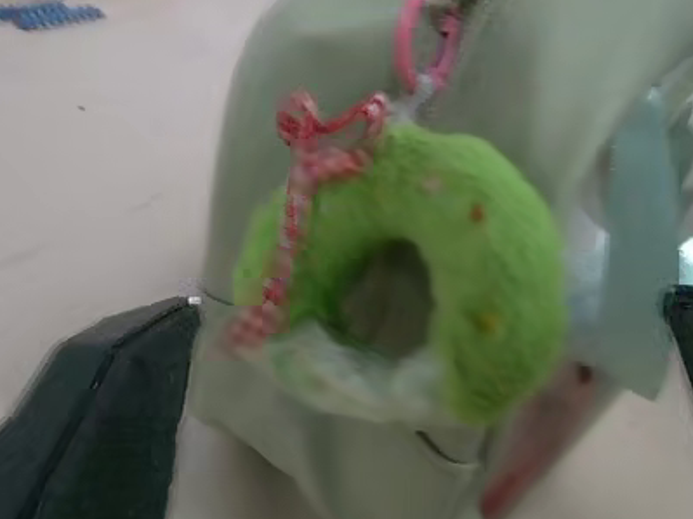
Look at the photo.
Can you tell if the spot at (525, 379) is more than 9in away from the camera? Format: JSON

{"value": false}

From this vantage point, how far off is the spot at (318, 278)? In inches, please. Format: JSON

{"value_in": 4.8}

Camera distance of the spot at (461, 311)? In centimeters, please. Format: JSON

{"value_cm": 10.3}

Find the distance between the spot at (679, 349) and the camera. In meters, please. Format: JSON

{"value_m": 0.096}

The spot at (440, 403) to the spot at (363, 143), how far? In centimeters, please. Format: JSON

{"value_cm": 4.4}

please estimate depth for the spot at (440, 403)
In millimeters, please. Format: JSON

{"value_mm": 110}

